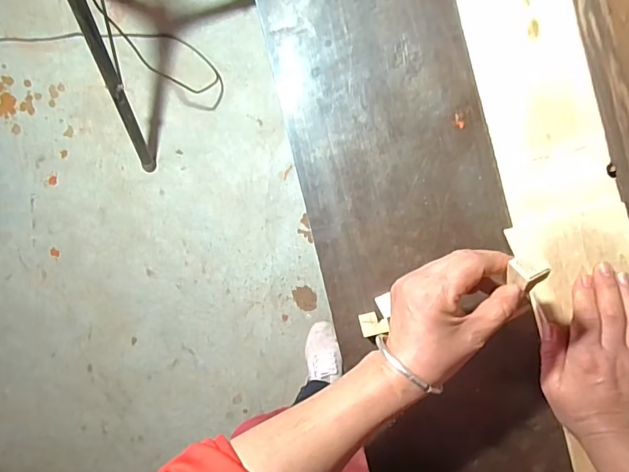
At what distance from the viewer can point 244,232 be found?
1.300 metres

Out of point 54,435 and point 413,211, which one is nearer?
point 413,211

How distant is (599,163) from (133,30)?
1.253m

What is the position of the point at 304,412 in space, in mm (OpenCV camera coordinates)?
(-10, 152, 380)

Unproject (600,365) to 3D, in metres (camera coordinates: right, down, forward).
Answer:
(0.269, 0.125, 0.454)

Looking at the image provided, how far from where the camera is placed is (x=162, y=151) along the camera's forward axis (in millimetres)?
1322

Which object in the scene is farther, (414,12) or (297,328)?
(297,328)

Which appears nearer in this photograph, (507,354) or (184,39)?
(507,354)

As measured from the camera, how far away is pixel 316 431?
1.184 feet

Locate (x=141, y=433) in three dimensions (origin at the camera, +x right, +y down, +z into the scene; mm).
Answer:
(-540, 613, 1317)

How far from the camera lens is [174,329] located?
1.320m

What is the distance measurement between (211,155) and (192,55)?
293mm

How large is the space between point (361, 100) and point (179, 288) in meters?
0.973

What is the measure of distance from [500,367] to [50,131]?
1.376 meters

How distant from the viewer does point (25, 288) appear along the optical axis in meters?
1.320

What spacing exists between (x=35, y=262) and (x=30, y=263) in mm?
14

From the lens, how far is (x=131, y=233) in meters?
1.318

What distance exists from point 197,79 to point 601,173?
109.3 centimetres

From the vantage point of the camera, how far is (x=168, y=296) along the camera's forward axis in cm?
132.0

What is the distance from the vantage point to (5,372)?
1304 mm

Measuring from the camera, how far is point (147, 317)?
1.324 metres
